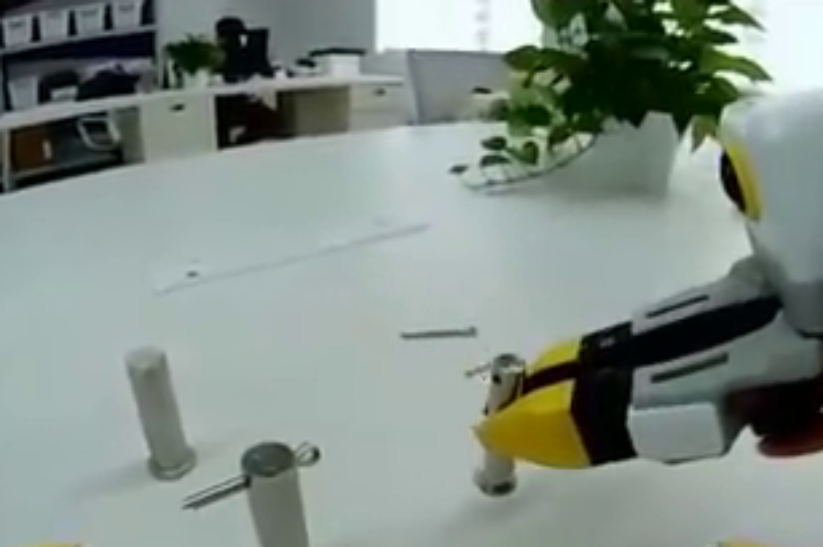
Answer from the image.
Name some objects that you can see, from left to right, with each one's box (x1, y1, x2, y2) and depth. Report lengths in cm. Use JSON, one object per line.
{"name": "white storage bin", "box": [0, 13, 35, 48], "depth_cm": 372.9}
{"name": "white storage bin", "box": [8, 75, 40, 110], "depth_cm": 398.1}
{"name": "white storage bin", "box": [38, 8, 72, 40], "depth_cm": 390.0}
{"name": "white storage bin", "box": [72, 3, 107, 38], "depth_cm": 406.9}
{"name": "metal cylinder", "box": [126, 346, 196, 480], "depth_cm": 25.4}
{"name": "green potted plant", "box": [164, 35, 225, 86], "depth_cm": 310.5}
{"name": "metal cylinder", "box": [474, 354, 525, 496], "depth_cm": 25.0}

